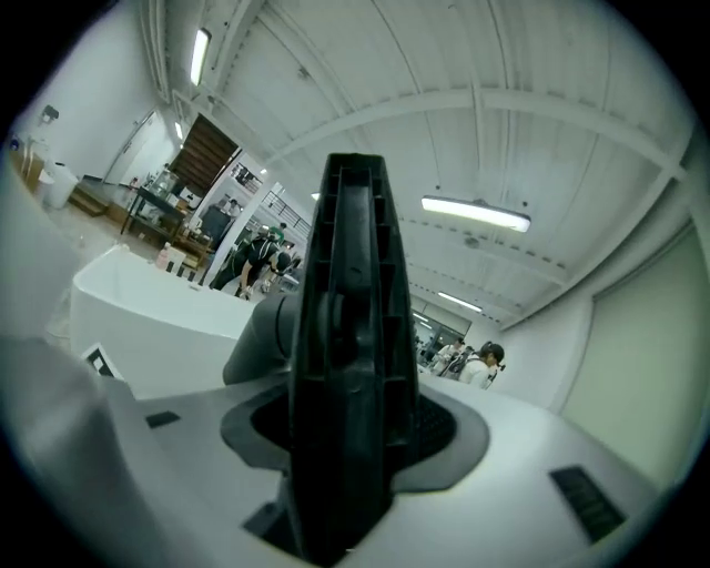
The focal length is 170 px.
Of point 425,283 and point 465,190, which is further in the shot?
point 425,283

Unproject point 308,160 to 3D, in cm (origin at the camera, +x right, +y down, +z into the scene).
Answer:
(-88.5, -235.6, 264.5)

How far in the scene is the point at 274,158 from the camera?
2715 mm

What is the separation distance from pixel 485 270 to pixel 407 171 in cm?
237.3

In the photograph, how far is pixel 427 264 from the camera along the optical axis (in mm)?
4201

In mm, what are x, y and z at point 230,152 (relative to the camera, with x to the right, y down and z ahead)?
(-3188, -3385, 2961)

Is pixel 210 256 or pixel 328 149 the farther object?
pixel 210 256

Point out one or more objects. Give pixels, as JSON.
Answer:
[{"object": "nozzle", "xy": [344, 388]}]

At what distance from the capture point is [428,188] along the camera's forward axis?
1.943 metres

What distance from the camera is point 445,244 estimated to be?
114.63 inches

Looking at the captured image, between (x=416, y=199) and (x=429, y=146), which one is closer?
(x=429, y=146)

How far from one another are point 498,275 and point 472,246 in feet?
4.861

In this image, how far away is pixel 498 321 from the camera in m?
3.678

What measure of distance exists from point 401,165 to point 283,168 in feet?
9.687

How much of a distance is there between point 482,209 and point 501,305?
316.1cm

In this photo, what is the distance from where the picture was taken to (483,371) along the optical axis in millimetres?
1217

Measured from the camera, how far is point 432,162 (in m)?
1.553

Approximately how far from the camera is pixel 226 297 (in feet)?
4.394
